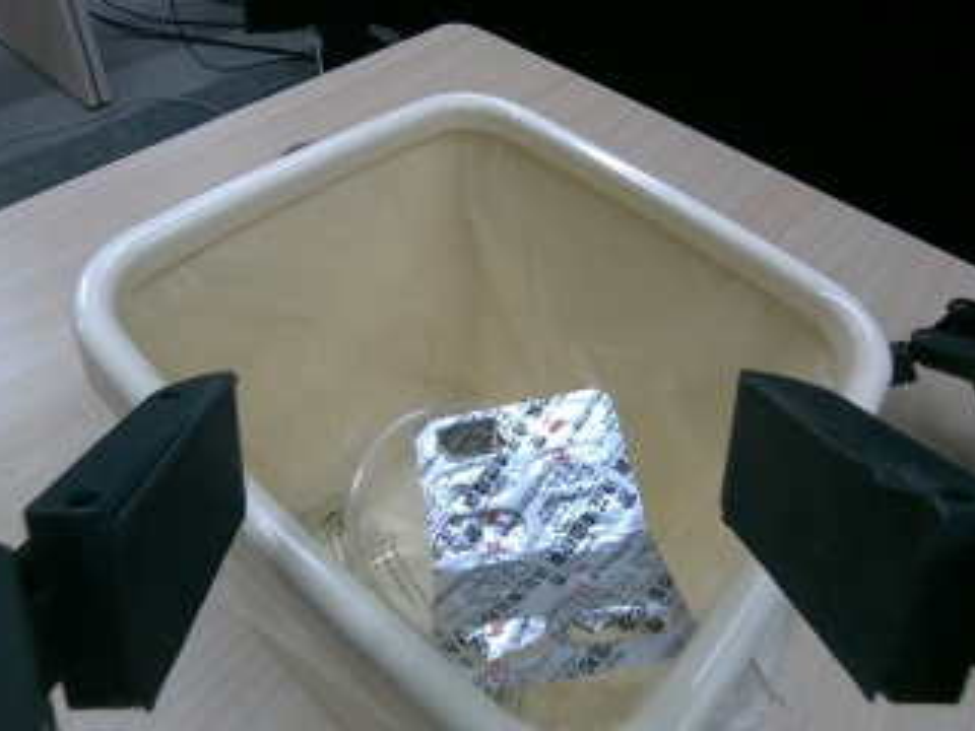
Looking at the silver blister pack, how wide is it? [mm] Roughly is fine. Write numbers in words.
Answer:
fifty-six millimetres
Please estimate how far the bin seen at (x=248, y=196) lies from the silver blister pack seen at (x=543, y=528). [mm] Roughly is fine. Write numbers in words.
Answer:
one hundred seventeen millimetres
